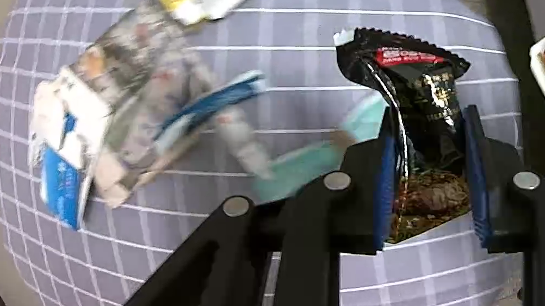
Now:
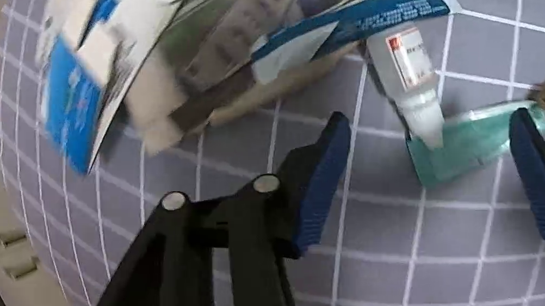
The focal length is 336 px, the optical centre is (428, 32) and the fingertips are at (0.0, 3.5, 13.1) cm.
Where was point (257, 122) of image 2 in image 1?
[165, 179]
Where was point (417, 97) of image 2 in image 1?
[245, 150]
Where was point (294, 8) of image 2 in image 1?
[173, 107]
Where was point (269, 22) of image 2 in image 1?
[161, 118]
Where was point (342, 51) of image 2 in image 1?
[200, 129]
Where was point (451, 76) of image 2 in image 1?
[272, 132]
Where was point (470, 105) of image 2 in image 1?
[285, 149]
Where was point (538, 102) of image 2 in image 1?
[330, 140]
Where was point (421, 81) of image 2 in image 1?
[245, 140]
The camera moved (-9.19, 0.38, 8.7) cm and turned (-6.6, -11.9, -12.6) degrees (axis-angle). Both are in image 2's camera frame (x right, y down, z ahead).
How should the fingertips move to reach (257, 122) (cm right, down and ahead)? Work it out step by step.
In image 1: (165, 179)
Lens distortion: too large to triangulate
Estimated depth ~ 14.2 cm
Right of the camera ~ -8.2 cm
Down from the camera ~ 4.3 cm
Offset = (right, down, depth) - fingertips = (-8.2, 4.3, 14.2) - (0.0, 3.5, 13.1) = (-8.2, 0.8, 1.1) cm
Would closing now pinch that exact spot? no
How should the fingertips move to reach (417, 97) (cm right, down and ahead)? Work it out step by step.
In image 1: (245, 150)
Lens distortion: too large to triangulate
Estimated depth ~ 14.9 cm
Right of the camera = (x - centre x) * depth / focal length = (417 - 428) * 14.9 / 336 = -0.5 cm
Down from the camera = (y - centre y) * depth / focal length = (97 - 32) * 14.9 / 336 = 2.9 cm
Offset = (right, down, depth) - fingertips = (-0.5, 2.9, 14.9) - (0.0, 3.5, 13.1) = (-0.5, -0.6, 1.8) cm
Would closing now pinch that exact spot? no
